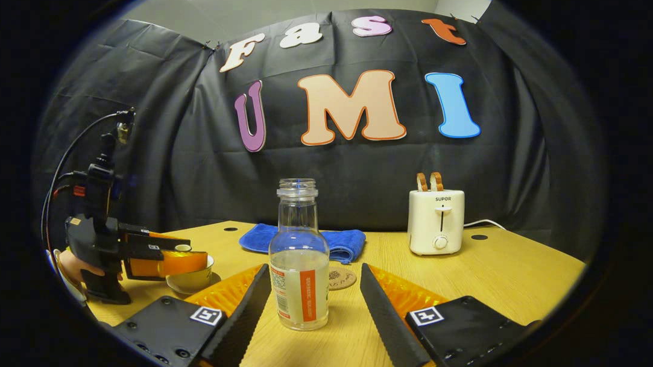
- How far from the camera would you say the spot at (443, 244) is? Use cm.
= 34.0
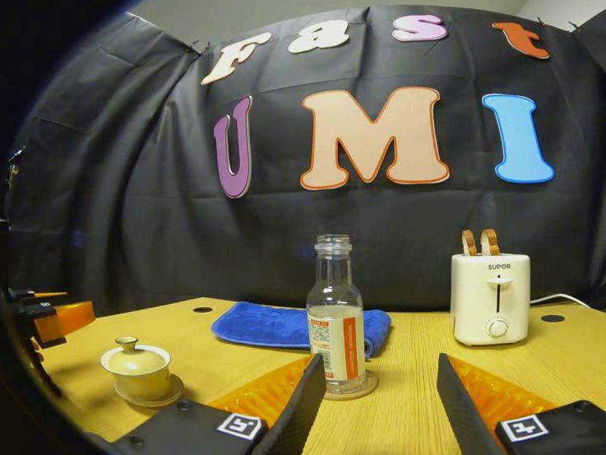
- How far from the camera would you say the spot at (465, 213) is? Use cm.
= 51.6
